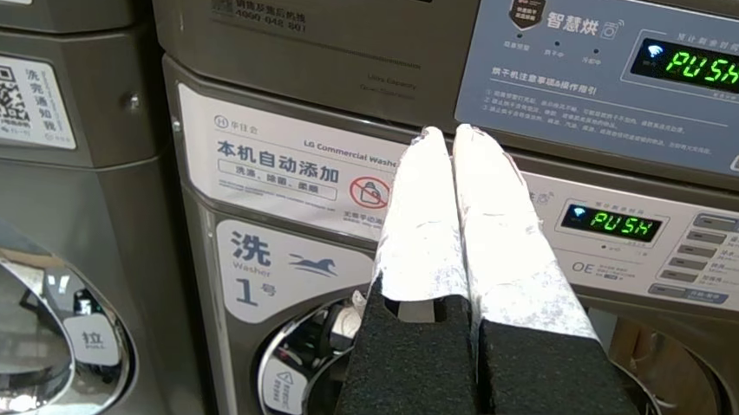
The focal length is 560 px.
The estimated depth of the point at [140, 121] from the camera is 507 millimeters.
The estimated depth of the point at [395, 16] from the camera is 334 millimeters.
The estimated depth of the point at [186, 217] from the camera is 562 millimeters.
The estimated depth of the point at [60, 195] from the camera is 549 millimeters.
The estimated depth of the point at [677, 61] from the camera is 318 millimeters.
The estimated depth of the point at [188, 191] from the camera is 515 millimeters.
